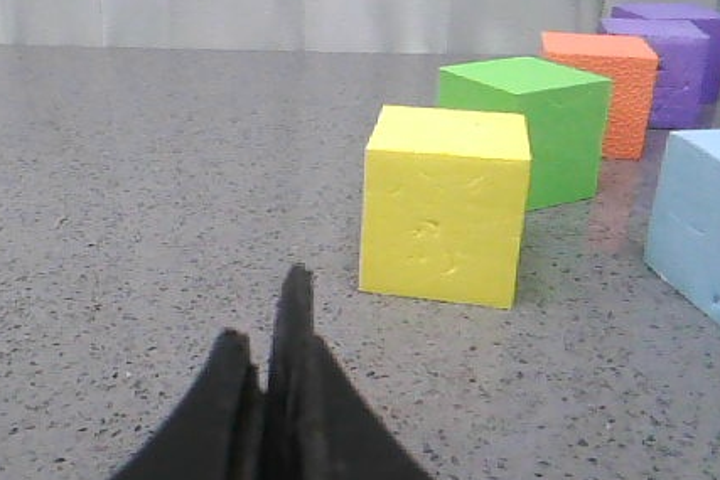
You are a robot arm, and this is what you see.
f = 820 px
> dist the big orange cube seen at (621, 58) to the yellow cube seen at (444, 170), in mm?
about 211 millimeters
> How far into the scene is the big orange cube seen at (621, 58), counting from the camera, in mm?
about 458 millimeters
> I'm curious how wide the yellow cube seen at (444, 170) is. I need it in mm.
about 58 millimeters
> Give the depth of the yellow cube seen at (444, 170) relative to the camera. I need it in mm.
about 304 millimeters
